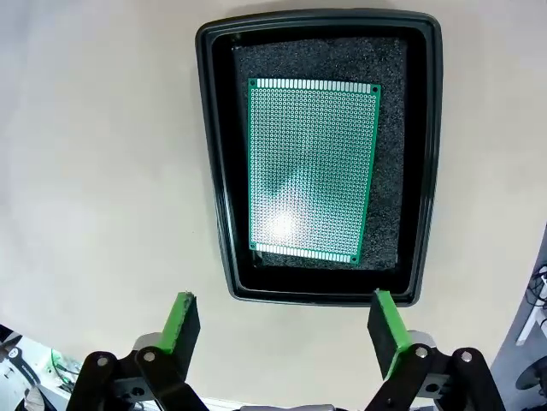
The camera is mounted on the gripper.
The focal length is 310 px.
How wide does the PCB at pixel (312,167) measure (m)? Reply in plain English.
It's about 0.081 m across.

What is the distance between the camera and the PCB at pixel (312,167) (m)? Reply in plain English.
That's 0.195 m.

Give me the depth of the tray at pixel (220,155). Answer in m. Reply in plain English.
I'd say 0.189 m.

